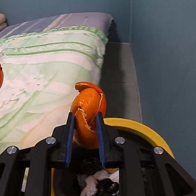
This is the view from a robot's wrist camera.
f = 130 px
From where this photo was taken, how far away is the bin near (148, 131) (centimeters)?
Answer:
26.6 centimeters
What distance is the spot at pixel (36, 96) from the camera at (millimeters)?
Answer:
378 millimeters
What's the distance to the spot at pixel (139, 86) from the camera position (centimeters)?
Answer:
107.8 centimeters
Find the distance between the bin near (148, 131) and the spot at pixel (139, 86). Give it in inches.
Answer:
34.1 inches
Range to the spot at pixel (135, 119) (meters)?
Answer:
0.915 meters
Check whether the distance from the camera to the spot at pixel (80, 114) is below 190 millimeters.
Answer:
yes
